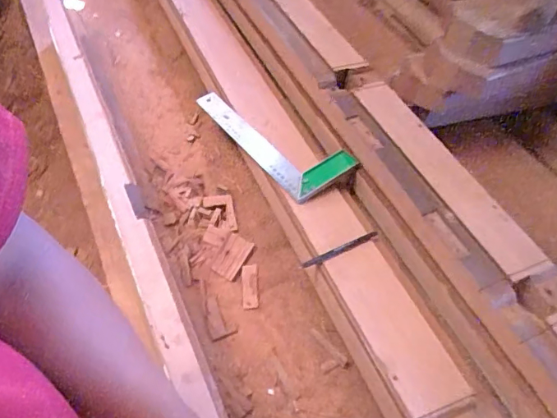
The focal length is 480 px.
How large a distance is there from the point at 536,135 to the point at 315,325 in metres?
0.572

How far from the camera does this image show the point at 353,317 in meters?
0.646

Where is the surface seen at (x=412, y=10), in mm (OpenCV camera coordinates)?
(396, -588, 1427)

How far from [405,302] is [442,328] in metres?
0.057

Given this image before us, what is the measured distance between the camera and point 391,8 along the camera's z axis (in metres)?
1.469

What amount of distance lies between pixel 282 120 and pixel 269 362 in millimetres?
477

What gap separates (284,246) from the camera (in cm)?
77.7

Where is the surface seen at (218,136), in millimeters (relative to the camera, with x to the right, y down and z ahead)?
(-123, -147, 962)

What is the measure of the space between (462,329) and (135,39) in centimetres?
101.0

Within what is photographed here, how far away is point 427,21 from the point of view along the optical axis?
143.6 centimetres

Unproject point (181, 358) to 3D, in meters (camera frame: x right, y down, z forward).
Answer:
(-0.118, 0.182, 0.579)

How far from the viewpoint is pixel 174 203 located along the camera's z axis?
0.868 m

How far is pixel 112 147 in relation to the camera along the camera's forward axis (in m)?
0.776

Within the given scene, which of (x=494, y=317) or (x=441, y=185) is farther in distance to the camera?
(x=441, y=185)

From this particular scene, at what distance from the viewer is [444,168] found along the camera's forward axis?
745 millimetres

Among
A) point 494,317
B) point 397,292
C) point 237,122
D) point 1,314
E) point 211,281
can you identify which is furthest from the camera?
point 237,122

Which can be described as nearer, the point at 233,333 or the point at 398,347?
the point at 398,347

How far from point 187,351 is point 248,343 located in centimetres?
13.9

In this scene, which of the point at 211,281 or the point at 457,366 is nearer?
the point at 457,366

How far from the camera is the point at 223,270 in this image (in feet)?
2.532

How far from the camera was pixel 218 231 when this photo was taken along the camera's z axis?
80.8 cm

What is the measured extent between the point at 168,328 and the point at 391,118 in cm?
50.3

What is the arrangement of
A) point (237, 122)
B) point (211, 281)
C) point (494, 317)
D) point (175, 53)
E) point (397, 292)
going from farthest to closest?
point (175, 53) → point (237, 122) → point (211, 281) → point (397, 292) → point (494, 317)
